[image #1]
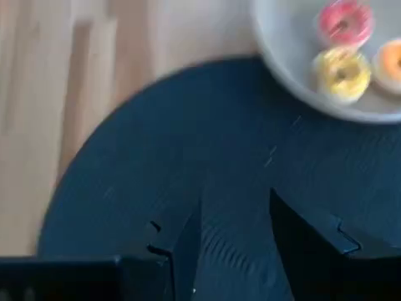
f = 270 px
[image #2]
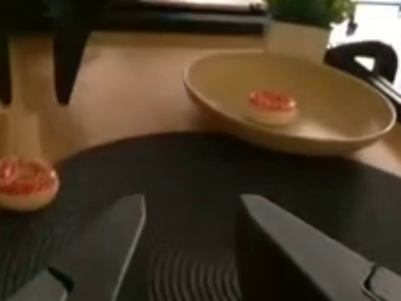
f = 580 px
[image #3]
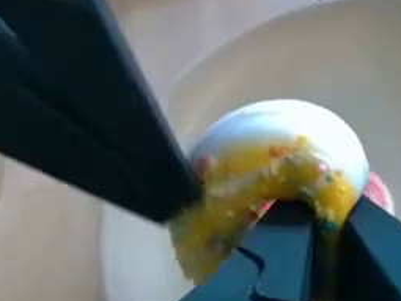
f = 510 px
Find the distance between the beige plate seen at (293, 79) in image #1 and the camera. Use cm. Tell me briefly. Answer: Around 20.8 cm.
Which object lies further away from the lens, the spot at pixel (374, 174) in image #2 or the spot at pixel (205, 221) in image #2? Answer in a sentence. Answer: It would be the spot at pixel (374, 174) in image #2.
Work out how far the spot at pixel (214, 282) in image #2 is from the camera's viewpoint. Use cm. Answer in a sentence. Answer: The spot at pixel (214, 282) in image #2 sits about 36.3 cm away.
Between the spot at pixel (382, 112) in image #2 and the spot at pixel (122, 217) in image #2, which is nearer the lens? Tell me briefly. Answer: Should be the spot at pixel (122, 217) in image #2.
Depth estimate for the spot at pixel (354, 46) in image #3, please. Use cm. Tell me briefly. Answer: 22.3 cm, roughly.
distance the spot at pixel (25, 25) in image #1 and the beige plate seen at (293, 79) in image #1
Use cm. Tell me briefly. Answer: ~27.0 cm
